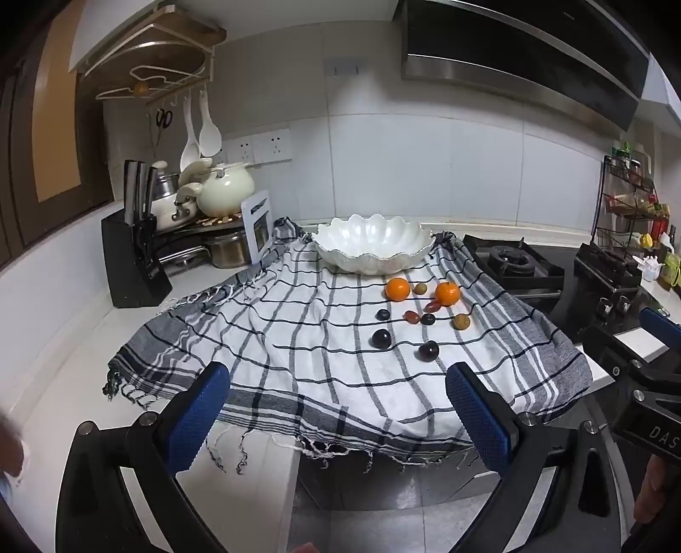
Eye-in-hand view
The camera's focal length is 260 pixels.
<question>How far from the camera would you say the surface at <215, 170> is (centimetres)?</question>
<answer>About 52.7 cm.</answer>
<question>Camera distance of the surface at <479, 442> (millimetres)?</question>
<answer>About 75 mm.</answer>
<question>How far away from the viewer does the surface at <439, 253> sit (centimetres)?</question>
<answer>About 59.8 cm.</answer>
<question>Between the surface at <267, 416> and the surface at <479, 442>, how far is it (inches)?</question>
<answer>About 10.1 in.</answer>
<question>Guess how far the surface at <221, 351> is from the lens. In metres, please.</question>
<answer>About 0.374 m.</answer>
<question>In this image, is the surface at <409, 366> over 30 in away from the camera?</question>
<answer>No.</answer>
